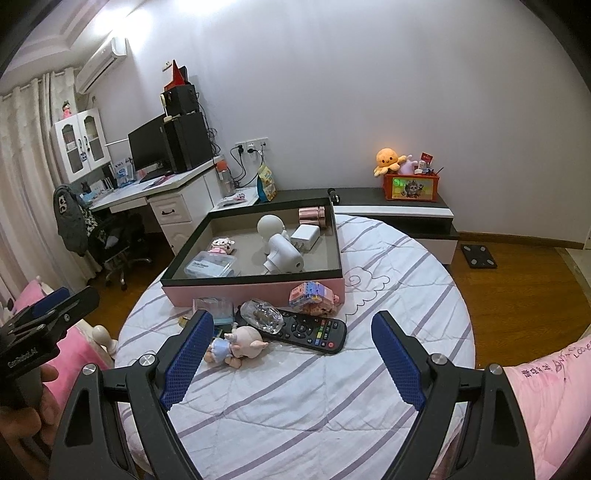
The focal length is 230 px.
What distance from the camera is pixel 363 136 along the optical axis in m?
1.206

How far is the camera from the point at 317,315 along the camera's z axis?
11.28 inches

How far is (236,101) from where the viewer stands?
1.235 metres

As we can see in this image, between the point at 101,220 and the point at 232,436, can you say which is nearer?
the point at 232,436

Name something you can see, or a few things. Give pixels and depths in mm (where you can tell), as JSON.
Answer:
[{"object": "faceted clear bottle", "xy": [262, 316]}, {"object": "black remote", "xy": [310, 331], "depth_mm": 261}]

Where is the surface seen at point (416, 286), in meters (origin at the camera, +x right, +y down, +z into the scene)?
(0.182, 0.048, 0.292)

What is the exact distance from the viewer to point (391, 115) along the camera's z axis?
107.5cm

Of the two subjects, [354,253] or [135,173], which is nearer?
[354,253]

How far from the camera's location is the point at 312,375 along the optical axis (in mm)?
221

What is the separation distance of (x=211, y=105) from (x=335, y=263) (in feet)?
4.993

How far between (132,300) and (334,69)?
2.131 metres

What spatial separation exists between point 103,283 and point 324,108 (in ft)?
8.110

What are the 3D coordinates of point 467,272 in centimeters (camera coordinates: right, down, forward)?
(111.8, 12.1, 112.2)

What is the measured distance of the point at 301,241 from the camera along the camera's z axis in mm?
402

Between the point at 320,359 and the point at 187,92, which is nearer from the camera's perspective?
the point at 320,359

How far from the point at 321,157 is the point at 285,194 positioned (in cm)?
34.4

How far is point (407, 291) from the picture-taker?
28.9 cm

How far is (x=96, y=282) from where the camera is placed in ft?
5.712
